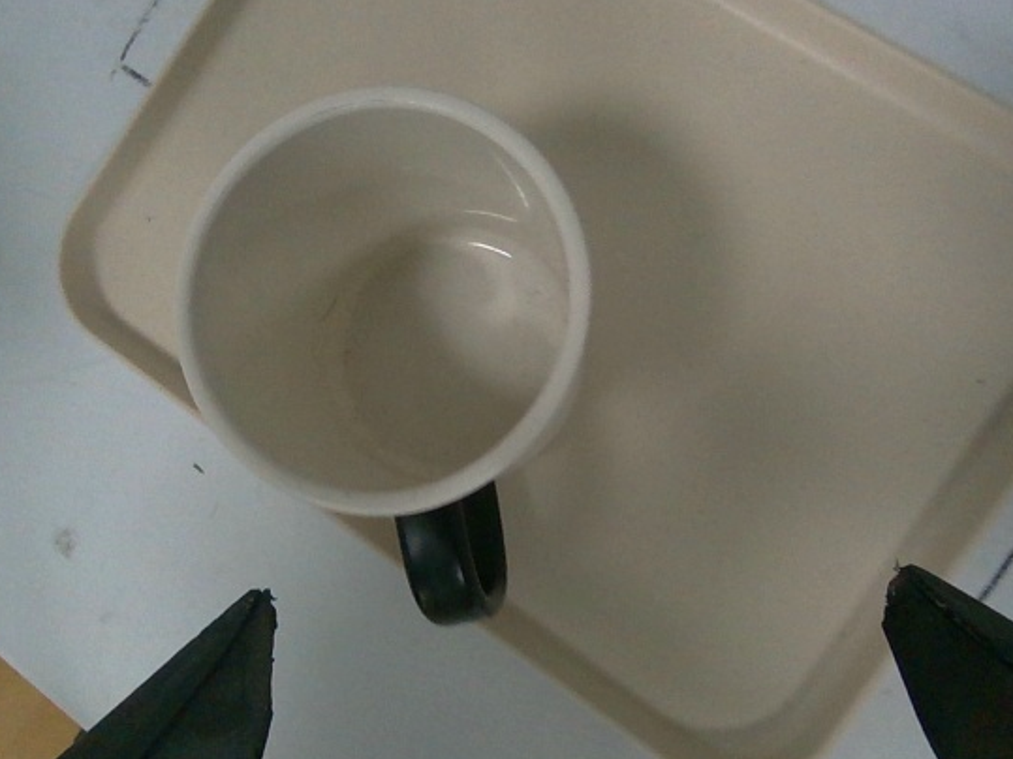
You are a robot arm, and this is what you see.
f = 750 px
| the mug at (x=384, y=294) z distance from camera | 25.5cm |
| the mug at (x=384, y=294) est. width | 9.3cm |
